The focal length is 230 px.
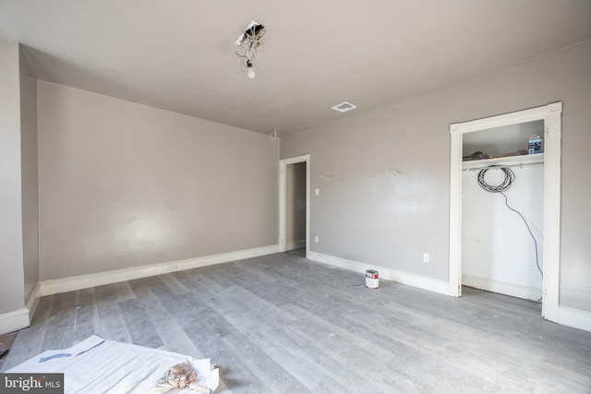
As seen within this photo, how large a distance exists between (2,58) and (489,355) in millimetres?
4891

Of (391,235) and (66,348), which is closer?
(66,348)

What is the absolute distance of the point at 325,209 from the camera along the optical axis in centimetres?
451

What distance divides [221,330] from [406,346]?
5.34 feet

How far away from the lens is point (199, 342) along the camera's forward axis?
1.98 m

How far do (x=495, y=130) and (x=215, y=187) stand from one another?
15.0 ft

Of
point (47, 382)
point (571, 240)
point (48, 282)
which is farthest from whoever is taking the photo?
point (48, 282)

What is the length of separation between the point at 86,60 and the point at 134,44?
2.41ft

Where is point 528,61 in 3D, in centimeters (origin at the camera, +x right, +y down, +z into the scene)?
(245, -143, 245)

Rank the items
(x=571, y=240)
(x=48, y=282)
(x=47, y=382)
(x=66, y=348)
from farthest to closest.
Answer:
(x=48, y=282)
(x=571, y=240)
(x=66, y=348)
(x=47, y=382)

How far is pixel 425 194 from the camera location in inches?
126

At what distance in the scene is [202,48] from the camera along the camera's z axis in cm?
224

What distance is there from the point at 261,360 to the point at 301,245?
4.18 meters

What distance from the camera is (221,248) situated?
4477mm

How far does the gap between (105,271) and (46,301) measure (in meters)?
0.63

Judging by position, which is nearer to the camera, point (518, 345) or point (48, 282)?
point (518, 345)

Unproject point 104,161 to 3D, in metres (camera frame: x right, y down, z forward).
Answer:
(-2.72, -0.50, 3.33)

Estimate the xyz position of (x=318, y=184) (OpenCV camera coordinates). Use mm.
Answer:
(452, -258, 4652)

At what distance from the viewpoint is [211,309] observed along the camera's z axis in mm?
2574

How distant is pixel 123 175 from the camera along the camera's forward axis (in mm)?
3463

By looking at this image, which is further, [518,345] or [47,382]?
[518,345]

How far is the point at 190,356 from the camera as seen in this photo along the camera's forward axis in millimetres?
1781

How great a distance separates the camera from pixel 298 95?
3256 millimetres
